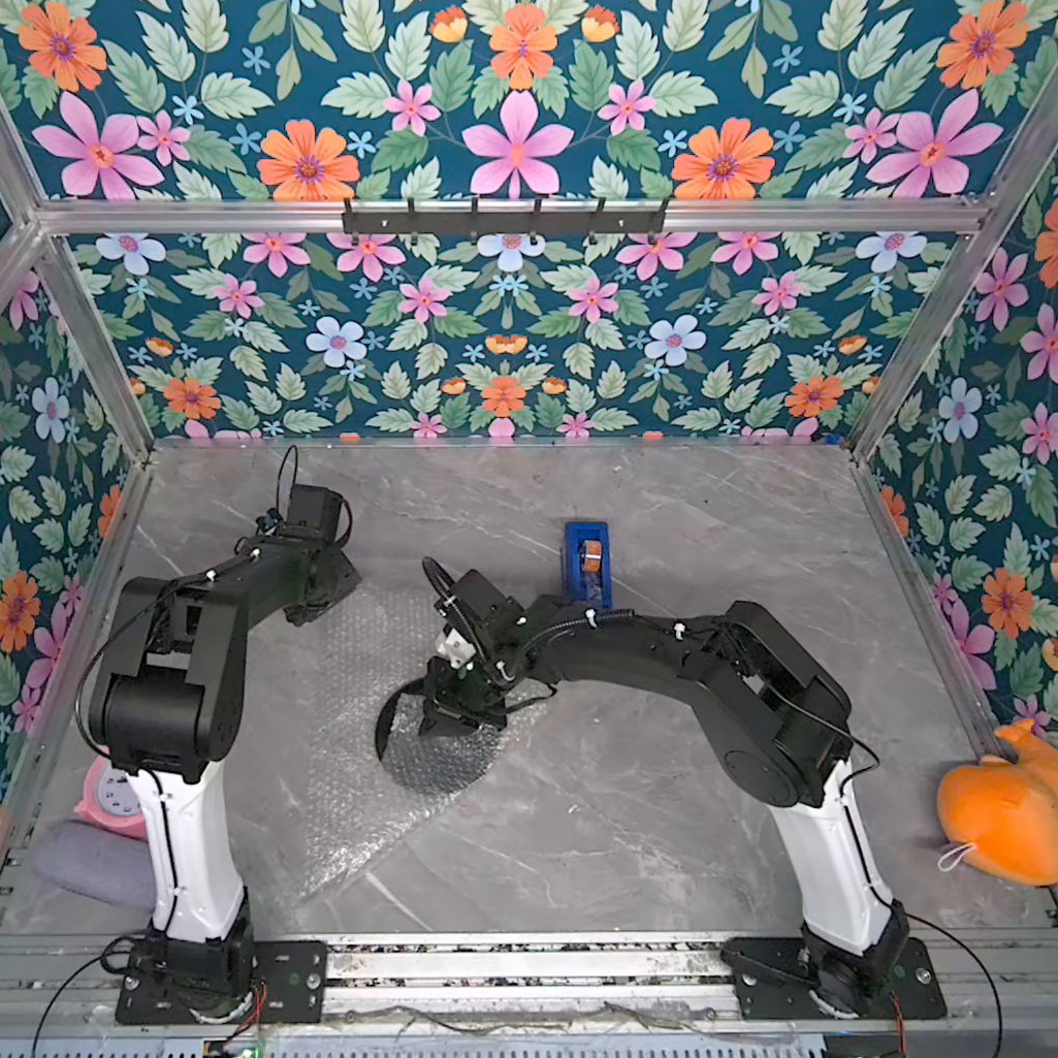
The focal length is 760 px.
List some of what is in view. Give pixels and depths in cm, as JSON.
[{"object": "blue tape dispenser", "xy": [587, 543], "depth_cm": 101.6}, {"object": "aluminium mounting rail", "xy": [487, 981], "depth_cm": 76.2}]
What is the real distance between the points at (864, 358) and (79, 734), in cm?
121.1
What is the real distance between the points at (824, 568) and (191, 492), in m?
0.948
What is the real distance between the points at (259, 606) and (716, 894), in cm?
57.6
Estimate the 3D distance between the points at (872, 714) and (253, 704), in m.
0.768
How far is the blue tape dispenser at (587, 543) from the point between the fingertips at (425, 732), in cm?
32.5
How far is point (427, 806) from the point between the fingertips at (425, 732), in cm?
9.9
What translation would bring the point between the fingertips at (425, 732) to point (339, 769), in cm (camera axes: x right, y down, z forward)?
-10.0, 3.5, -3.1
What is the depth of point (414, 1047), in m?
0.716
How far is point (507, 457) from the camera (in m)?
1.218
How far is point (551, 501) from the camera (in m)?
1.150
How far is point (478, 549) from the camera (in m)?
1.102
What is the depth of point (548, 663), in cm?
69.6
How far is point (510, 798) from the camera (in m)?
0.873
